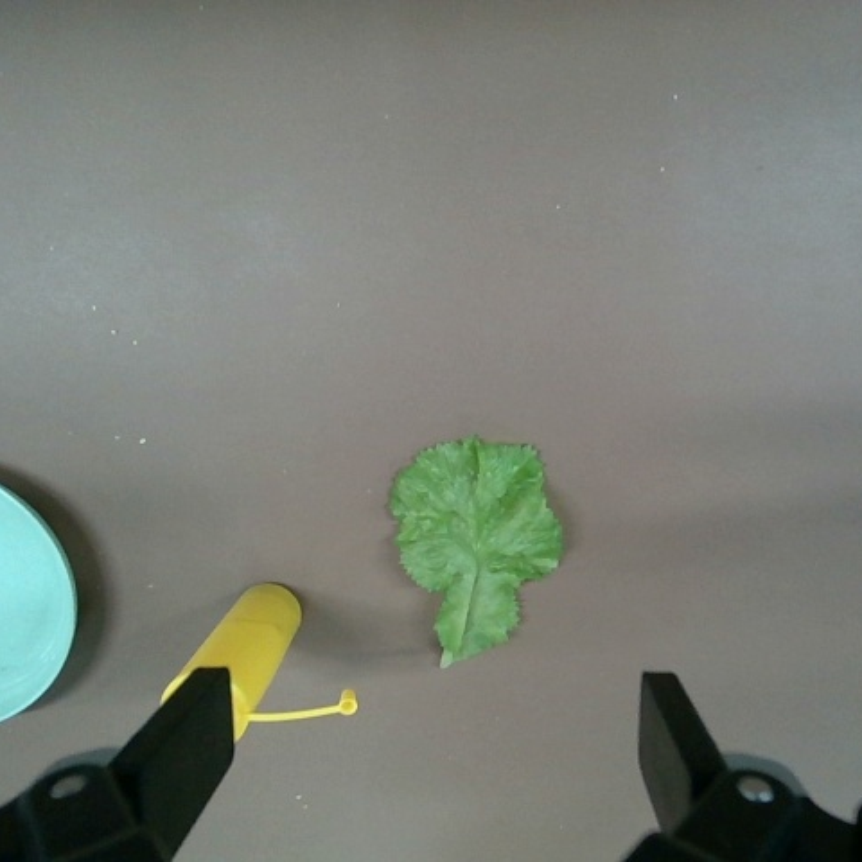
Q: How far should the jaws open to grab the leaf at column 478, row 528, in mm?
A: ~114 mm
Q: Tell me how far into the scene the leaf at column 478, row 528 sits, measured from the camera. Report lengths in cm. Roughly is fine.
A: ~49 cm
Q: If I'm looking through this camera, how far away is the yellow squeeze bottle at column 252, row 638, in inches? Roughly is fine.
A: ~17 in
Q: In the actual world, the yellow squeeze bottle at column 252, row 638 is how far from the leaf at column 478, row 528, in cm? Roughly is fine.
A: ~16 cm
